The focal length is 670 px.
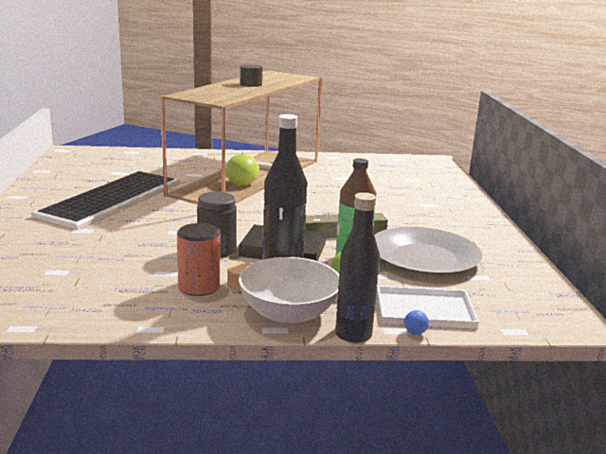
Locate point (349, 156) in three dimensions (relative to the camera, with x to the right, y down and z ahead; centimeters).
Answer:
(14.0, -21.1, 199.6)

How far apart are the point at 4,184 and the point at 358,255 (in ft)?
3.32

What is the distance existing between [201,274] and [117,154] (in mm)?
896

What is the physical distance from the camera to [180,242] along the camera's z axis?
112.3 cm

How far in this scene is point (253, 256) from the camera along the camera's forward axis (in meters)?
1.30

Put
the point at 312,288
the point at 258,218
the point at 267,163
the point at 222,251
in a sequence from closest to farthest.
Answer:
the point at 312,288 → the point at 222,251 → the point at 258,218 → the point at 267,163

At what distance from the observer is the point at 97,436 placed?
5.610ft

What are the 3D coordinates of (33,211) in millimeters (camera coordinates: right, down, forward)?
(-596, -35, 1479)

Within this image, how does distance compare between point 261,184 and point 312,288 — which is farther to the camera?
point 261,184

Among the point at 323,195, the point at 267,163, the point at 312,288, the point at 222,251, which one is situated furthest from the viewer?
the point at 267,163

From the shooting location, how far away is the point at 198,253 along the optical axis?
1.12 metres

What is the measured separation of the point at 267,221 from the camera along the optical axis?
1.17 m

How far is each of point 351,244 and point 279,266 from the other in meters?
0.22

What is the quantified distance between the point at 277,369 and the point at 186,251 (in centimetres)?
98.9

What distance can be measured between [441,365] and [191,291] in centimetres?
116.7

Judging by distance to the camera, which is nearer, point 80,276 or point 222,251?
point 80,276

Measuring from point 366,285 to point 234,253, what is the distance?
1.308 feet

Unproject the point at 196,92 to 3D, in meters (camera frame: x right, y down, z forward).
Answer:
(-0.251, -0.317, 1.573)

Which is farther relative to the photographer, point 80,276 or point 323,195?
point 323,195

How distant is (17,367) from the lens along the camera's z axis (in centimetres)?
170.8

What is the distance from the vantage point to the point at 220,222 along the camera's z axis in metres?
1.27

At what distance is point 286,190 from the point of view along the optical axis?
3.715 feet

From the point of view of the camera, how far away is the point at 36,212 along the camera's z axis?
4.716ft
